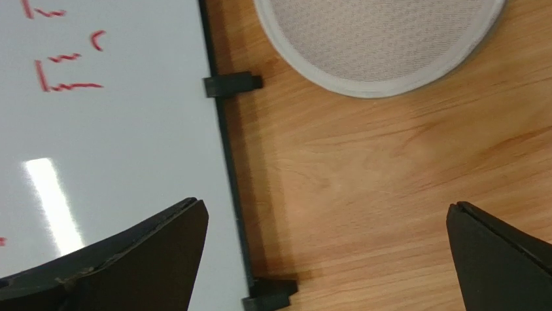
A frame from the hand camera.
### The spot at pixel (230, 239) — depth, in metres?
The spot at pixel (230, 239) sits 0.287 m from the camera.

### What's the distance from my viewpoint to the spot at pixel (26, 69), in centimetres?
The spot at pixel (26, 69) appears at a camera distance of 27.3 cm.

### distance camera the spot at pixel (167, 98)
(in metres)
The distance between the lens and the spot at pixel (167, 98) is 0.281 m.

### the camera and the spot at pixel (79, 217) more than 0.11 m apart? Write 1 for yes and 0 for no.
1

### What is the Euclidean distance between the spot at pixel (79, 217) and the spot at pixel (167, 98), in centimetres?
Going straight from the spot at pixel (79, 217) to the spot at pixel (167, 98) covers 9.2 cm.

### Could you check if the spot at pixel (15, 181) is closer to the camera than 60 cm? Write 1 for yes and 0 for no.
1

